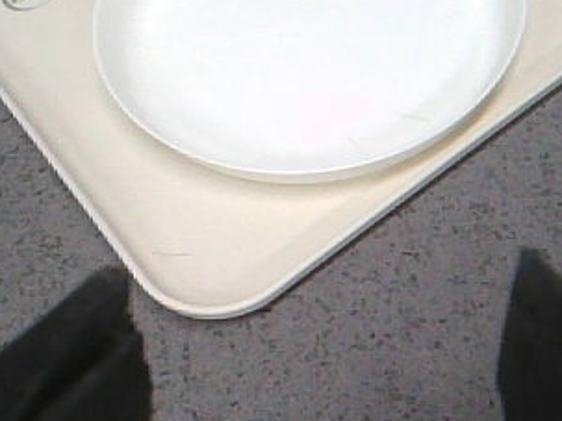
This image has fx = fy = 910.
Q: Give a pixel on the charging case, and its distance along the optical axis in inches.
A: Not in view
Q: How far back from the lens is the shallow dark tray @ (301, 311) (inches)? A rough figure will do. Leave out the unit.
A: Not in this picture
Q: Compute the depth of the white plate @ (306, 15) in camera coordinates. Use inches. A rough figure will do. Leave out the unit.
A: 16
